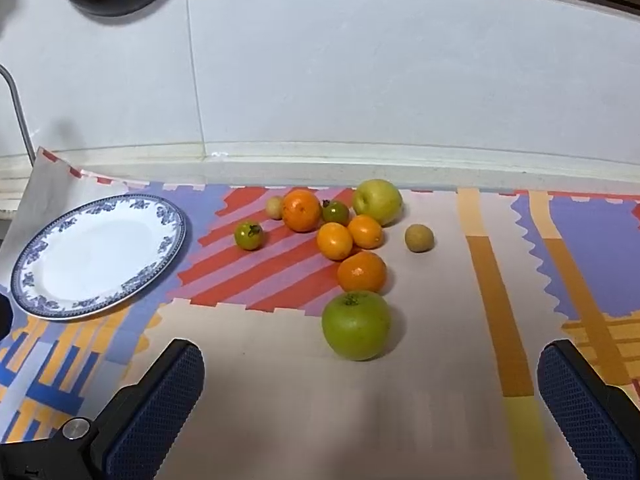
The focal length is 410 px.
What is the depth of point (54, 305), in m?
0.29
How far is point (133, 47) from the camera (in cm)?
39.4
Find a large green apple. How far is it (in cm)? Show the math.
Location: (356, 319)
Opposite edges: (356, 291), (356, 360)
Size in pixels = 360 − 291 = 69 px
True size ≈ 4.8 cm
Depth = focal length × true size ÷ size in pixels = 410 × 4.8 ÷ 69 = 28.5 cm
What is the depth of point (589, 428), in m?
0.07
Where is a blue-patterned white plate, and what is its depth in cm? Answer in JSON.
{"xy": [107, 247], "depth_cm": 37.8}
